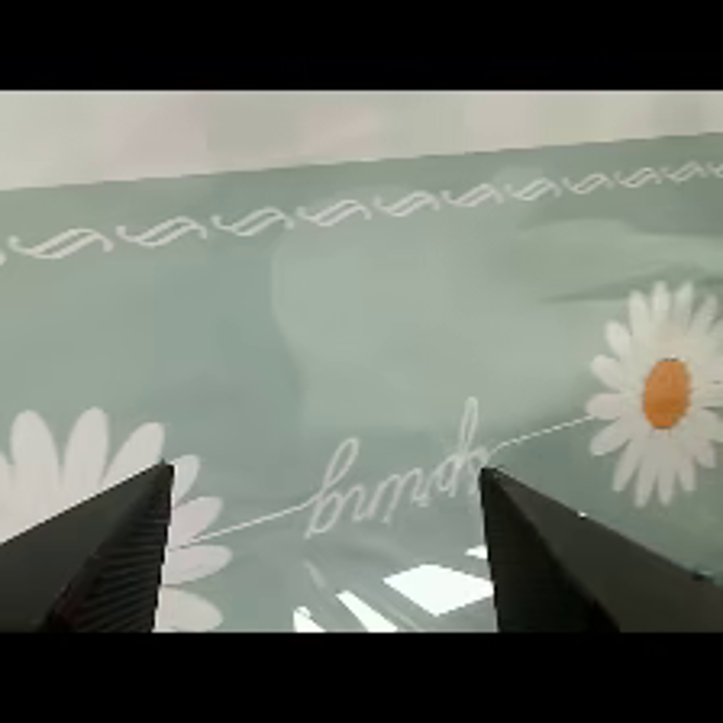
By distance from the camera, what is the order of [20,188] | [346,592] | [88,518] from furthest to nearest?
[346,592] → [20,188] → [88,518]

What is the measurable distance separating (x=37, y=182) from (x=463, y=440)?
20.6 cm

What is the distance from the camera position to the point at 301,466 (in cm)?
31.1

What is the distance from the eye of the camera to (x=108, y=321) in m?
0.267

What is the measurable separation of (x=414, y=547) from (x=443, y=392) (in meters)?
0.070

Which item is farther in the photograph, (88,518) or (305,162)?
(305,162)

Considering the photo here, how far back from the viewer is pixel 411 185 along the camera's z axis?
322 mm

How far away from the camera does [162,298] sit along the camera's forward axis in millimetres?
275

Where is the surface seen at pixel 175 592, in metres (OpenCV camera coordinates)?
(-0.060, 0.082, 0.291)

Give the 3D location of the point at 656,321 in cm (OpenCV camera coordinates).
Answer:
(16.8, -2.8, 40.7)

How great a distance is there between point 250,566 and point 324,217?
140mm

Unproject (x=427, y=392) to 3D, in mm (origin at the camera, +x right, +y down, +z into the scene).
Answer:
(40, 8, 338)

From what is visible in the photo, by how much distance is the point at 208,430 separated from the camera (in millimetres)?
290

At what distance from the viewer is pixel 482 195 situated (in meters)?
0.341

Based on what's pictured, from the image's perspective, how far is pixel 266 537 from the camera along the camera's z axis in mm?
307

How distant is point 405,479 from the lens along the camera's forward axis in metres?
0.337

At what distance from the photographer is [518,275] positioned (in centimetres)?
35.6

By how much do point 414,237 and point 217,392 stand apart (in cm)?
10.6

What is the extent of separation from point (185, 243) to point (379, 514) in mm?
141

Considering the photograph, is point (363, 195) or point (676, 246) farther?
point (676, 246)

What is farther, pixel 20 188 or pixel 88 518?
pixel 20 188

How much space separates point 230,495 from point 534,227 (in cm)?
18.4

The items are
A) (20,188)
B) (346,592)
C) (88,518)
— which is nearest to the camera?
(88,518)
